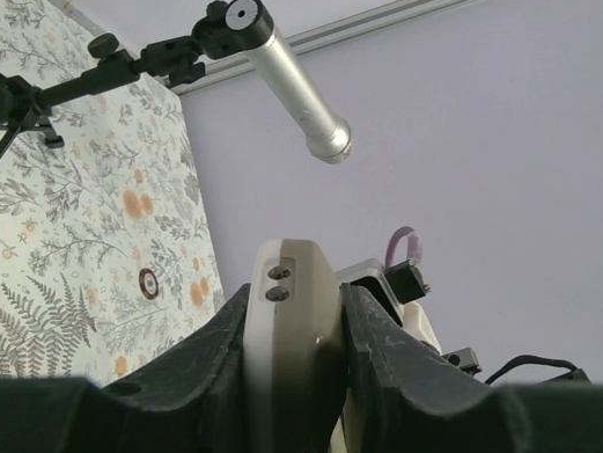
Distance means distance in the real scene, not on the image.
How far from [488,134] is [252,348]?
0.81 meters

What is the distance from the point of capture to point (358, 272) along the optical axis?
0.950 feet

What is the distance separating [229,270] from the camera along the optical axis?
887 millimetres

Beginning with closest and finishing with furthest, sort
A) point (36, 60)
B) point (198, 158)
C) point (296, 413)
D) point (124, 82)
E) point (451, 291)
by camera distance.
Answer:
point (296, 413) → point (124, 82) → point (36, 60) → point (451, 291) → point (198, 158)

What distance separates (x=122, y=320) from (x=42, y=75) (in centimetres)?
27.3

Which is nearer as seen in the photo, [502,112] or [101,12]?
[101,12]

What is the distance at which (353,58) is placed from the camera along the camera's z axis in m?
0.88

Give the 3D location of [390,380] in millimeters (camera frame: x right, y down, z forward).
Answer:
(14, 24, 77)

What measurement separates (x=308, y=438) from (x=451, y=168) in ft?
2.56

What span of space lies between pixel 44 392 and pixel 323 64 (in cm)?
90.5

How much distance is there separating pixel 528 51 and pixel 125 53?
2.283ft

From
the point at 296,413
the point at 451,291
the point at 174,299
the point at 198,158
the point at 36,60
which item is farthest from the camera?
the point at 198,158

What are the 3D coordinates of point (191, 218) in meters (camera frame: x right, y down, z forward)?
(-0.178, -0.013, 0.812)

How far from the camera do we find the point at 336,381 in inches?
4.18

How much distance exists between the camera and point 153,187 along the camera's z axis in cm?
71.4

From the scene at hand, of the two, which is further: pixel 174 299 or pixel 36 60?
pixel 174 299

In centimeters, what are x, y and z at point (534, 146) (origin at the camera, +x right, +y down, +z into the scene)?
(37.9, -13.0, 80.0)

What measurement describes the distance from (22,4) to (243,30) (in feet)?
1.08

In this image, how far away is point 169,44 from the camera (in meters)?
0.36

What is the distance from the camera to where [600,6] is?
80.0cm

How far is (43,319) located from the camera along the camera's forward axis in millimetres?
436

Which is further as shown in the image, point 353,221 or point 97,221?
point 353,221

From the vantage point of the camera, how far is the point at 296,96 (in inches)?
16.62
